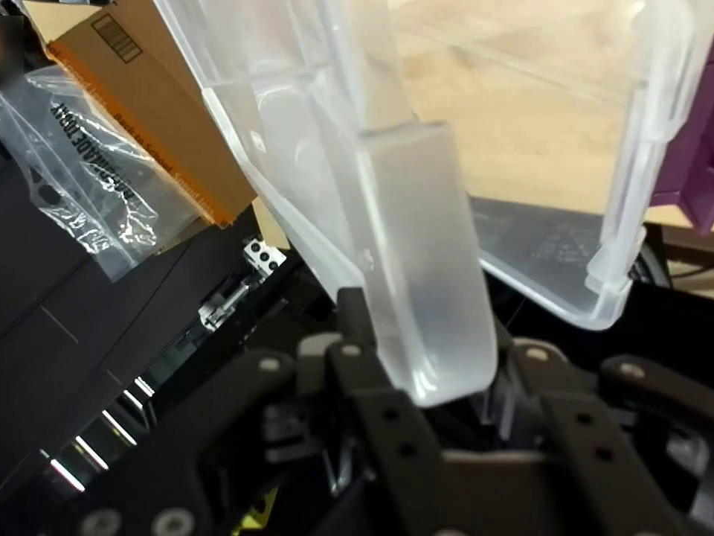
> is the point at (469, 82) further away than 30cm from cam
Yes.
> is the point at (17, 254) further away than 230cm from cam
Yes.
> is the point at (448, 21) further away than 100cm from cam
No.
